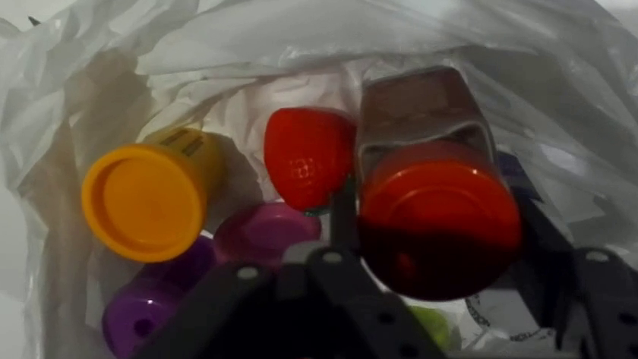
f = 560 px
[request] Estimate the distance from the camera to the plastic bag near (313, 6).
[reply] around 19.5 centimeters
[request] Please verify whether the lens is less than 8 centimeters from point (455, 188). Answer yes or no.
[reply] no
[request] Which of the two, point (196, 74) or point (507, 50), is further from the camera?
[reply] point (196, 74)
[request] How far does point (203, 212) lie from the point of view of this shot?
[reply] around 22.7 centimeters
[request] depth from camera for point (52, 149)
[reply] around 22.8 centimeters
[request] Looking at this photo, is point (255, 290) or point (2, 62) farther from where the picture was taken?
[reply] point (2, 62)
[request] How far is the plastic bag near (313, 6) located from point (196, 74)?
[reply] around 6.1 centimeters
